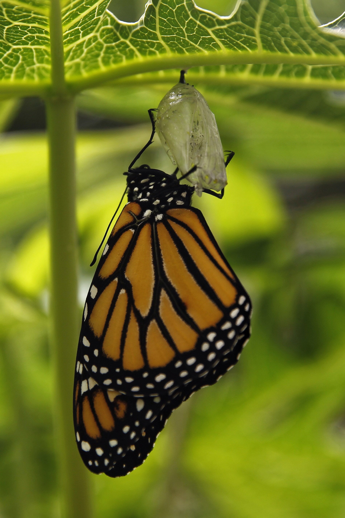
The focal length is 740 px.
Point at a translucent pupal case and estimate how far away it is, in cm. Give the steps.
Position in the image: (192, 137)
Opposite edges: (172, 87), (214, 190)
Size in pixels = √((214 - 172)² + (190 - 87)²) = 111 px
Actual size ≈ 1.9 cm
Depth = focal length · actual size / size in pixels = 740 · 1.9 / 111 = 12.7 cm
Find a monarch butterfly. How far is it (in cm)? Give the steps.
Position in the image: (153, 322)
Opposite edges: (115, 475), (151, 110)
Size in pixels = √((151 - 115)² + (475 - 110)²) = 367 px
Actual size ≈ 7.4 cm
Depth = focal length · actual size / size in pixels = 740 · 7.4 / 367 = 14.9 cm
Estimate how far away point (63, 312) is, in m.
0.137
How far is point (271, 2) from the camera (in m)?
0.125
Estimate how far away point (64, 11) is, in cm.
12.1
